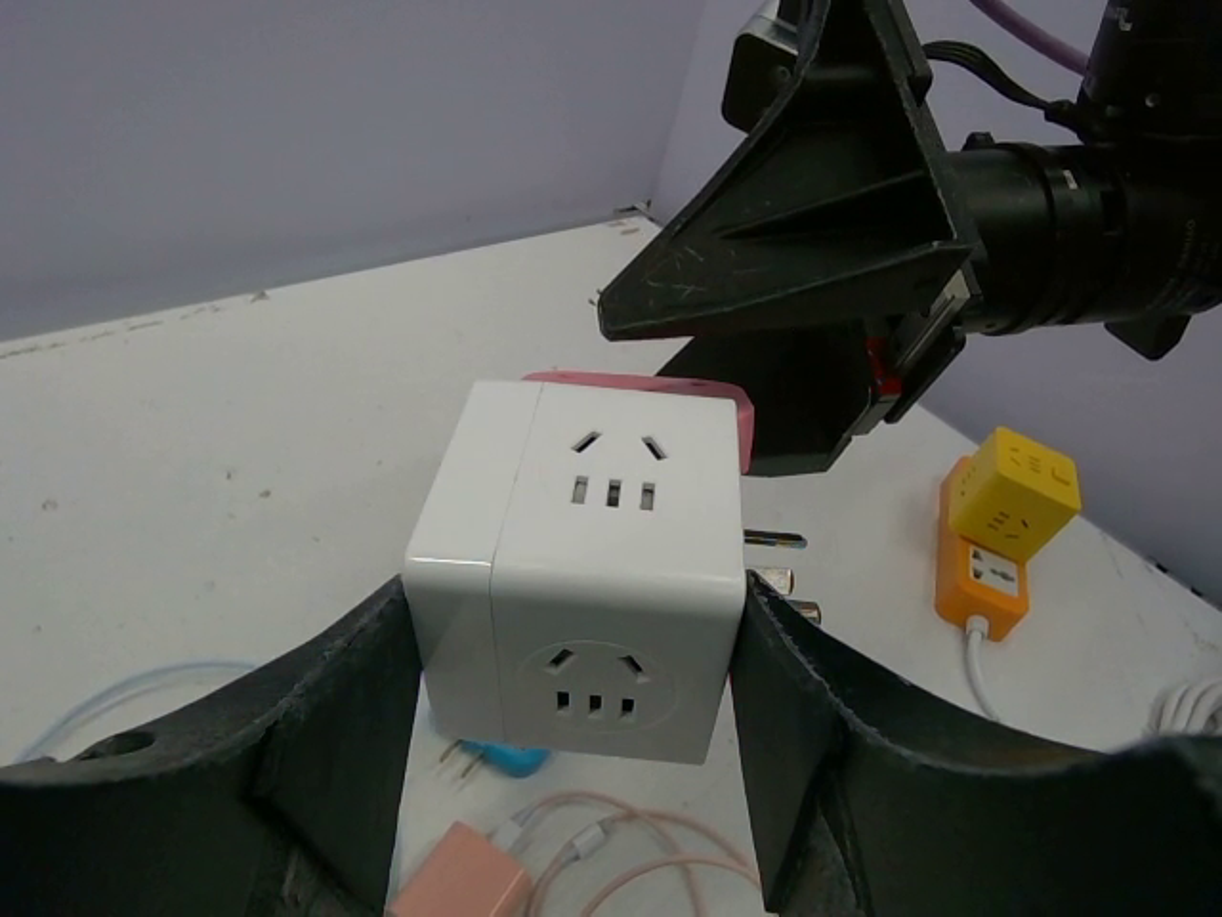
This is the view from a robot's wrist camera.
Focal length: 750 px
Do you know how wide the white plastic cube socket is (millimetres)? 56 mm
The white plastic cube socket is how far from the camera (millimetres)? 123 mm
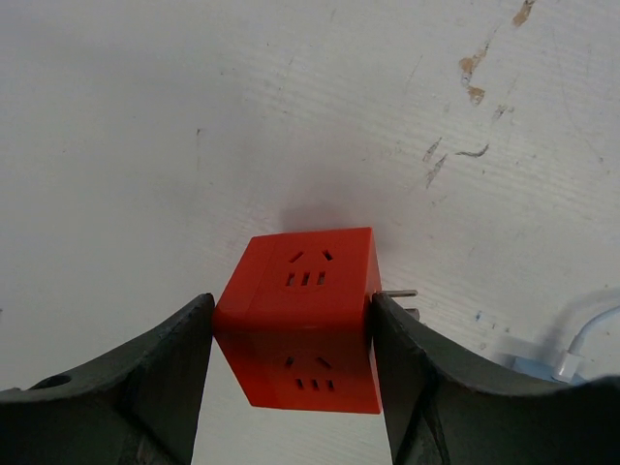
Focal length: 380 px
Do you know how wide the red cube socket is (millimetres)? 55 mm
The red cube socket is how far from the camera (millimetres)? 132 mm
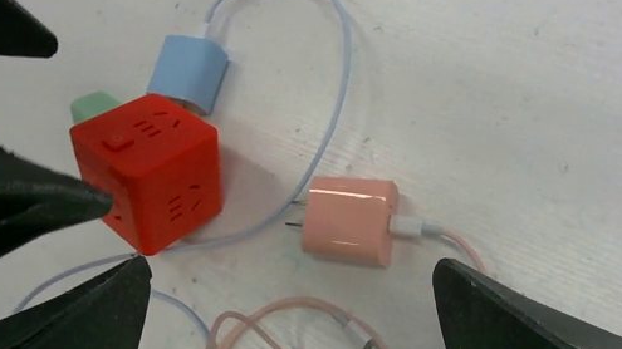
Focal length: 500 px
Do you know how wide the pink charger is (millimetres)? 43 mm
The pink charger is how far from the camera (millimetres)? 247 mm
